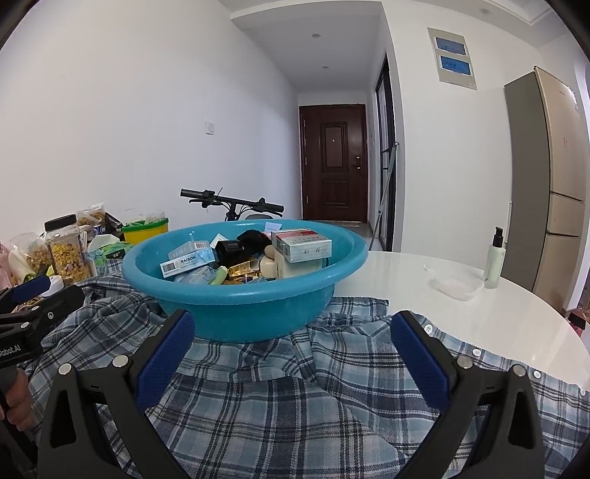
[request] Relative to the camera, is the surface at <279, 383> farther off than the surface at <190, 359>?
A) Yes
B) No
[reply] B)
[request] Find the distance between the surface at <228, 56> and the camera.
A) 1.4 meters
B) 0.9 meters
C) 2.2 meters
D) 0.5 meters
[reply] A)
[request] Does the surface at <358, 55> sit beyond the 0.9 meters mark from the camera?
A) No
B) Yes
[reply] B)
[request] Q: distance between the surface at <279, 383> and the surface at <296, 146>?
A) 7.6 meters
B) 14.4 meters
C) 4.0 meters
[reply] C)
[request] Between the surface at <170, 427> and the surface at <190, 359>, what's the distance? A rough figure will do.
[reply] 0.1 meters.
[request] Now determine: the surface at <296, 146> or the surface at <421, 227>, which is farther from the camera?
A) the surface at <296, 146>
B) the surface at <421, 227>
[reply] A)
